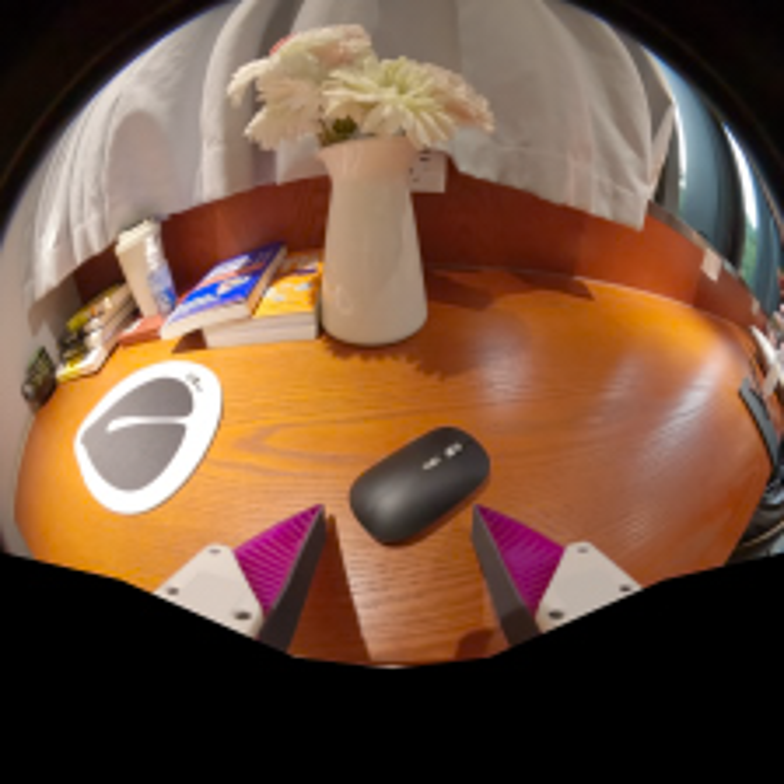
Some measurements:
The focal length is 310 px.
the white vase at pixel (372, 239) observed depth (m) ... 0.27
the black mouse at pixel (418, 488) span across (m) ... 0.06
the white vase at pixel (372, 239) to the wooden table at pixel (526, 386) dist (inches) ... 8
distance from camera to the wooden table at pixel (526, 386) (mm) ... 295
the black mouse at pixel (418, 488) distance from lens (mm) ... 189
